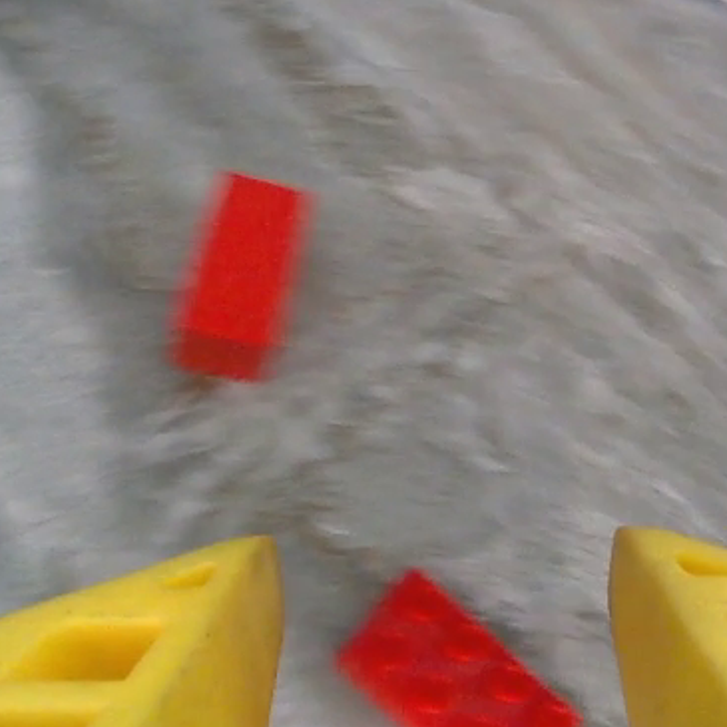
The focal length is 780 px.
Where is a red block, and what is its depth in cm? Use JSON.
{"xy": [230, 323], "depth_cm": 23.1}
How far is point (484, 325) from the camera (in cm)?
29.6
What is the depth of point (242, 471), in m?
0.239
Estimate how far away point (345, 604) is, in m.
0.230
